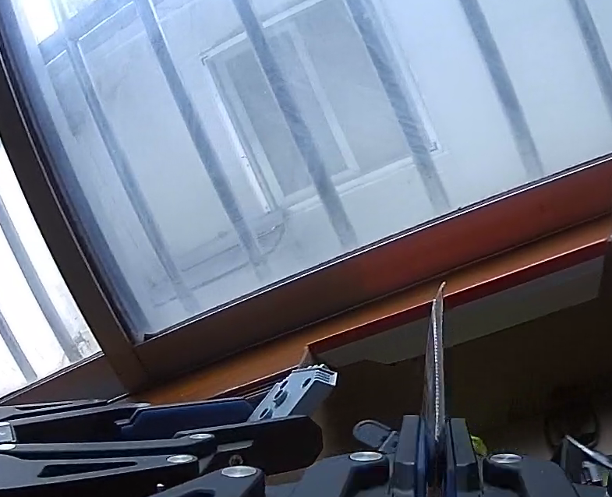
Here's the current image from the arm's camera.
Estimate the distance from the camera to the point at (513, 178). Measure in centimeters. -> 62.7 cm
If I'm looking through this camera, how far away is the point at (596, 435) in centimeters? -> 34.2 cm
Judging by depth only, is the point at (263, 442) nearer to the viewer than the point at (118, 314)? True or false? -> true
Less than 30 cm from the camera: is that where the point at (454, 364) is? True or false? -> false
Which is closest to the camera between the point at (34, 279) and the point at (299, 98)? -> the point at (299, 98)
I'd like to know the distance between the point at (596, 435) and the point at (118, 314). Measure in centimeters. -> 49.8 cm
